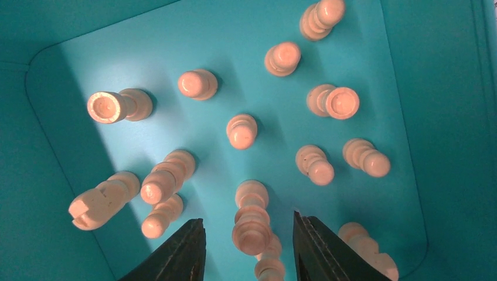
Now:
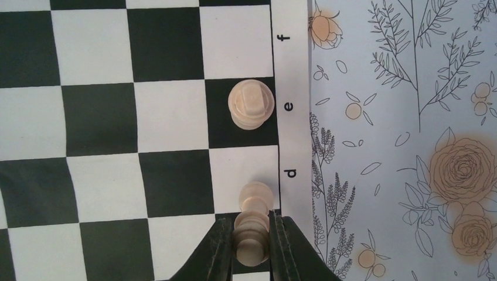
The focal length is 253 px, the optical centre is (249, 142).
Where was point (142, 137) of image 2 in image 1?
out of view
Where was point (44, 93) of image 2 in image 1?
out of view
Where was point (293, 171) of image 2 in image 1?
out of view
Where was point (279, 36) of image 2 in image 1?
out of view
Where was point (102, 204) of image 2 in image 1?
out of view
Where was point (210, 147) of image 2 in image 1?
out of view
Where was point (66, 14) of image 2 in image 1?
out of view
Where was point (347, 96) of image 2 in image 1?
out of view
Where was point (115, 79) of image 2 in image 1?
out of view
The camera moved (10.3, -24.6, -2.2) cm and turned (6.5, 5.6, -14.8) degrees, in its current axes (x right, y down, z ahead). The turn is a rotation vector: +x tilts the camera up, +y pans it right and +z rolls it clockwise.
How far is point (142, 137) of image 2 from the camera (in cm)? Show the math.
Match in image 1: out of view, so can't triangulate
Depth by eye: about 13.4 cm
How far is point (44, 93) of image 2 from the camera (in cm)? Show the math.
Match in image 1: out of view, so can't triangulate
Depth by eye: about 12.9 cm
